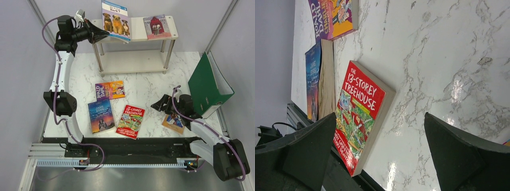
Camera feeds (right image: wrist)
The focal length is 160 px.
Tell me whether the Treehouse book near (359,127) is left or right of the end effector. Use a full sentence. To grasp the Treehouse book near (359,127), the jaws have to slide left.
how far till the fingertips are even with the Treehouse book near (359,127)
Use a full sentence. The forward distance from the fingertips along the approach axis to the Treehouse book near (359,127) is 6.1 centimeters.
